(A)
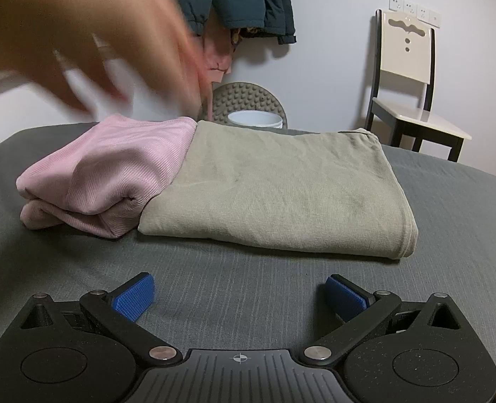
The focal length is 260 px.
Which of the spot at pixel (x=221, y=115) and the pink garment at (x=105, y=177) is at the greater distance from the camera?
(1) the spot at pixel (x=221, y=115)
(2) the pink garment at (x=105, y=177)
(1) the spot at pixel (x=221, y=115)
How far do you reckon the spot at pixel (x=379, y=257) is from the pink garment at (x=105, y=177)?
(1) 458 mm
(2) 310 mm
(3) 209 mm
(3) 209 mm
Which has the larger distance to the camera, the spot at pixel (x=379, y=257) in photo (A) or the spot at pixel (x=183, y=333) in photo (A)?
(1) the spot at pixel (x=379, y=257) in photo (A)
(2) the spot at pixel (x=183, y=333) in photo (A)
(1) the spot at pixel (x=379, y=257) in photo (A)
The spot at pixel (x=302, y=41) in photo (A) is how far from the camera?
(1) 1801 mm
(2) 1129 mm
(2) 1129 mm
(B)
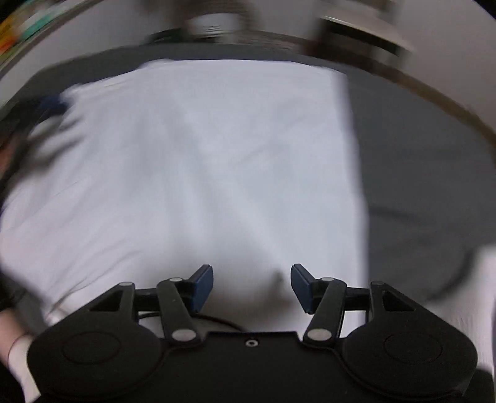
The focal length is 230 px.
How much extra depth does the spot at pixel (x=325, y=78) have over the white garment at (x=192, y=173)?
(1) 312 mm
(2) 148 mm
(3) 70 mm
(3) 70 mm
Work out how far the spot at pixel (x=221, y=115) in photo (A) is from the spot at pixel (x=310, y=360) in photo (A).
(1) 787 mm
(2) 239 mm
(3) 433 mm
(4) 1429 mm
(4) 1429 mm
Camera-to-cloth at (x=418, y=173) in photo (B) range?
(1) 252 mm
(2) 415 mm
(1) 252 mm
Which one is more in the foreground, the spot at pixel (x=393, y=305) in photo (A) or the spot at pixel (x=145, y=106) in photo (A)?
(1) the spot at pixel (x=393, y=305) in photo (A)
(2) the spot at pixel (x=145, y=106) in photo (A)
(1) the spot at pixel (x=393, y=305) in photo (A)
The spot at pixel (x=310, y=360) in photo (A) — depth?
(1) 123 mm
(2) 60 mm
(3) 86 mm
(2) 60 mm
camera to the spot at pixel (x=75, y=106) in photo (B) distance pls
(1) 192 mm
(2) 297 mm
(2) 297 mm
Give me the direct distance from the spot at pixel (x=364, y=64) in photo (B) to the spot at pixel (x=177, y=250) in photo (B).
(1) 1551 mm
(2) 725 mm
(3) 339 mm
(1) 1551 mm
